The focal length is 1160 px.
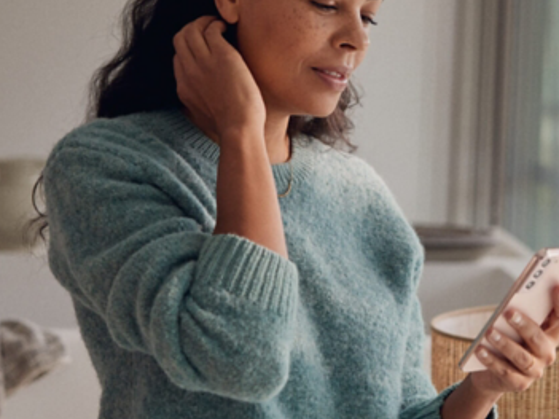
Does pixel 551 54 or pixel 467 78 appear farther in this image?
pixel 467 78

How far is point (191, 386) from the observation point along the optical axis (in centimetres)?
83

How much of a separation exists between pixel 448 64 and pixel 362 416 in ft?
10.8

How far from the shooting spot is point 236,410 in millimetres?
899

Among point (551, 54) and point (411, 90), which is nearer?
point (551, 54)

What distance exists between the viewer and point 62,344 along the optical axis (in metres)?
2.01

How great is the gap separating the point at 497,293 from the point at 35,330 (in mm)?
1300

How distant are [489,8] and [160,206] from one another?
129 inches

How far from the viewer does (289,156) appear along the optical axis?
104 centimetres

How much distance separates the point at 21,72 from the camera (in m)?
3.96

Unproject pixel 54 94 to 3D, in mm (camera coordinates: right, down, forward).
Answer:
(-756, -388, 3986)

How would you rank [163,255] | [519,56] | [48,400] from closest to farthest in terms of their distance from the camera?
[163,255], [48,400], [519,56]

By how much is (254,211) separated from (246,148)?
0.18 ft

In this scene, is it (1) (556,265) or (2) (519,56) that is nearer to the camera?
(1) (556,265)

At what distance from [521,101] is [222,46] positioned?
288cm

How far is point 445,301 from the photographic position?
9.53 feet

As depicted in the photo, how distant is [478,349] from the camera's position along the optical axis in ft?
3.23

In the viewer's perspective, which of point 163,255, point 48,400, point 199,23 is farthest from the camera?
point 48,400

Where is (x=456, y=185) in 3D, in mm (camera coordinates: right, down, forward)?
(630, -85, 4121)

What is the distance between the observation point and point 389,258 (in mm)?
1034

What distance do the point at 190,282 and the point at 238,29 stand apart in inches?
10.2

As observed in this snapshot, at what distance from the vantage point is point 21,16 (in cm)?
395

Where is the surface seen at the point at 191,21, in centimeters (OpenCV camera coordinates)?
(-8, -16, 103)
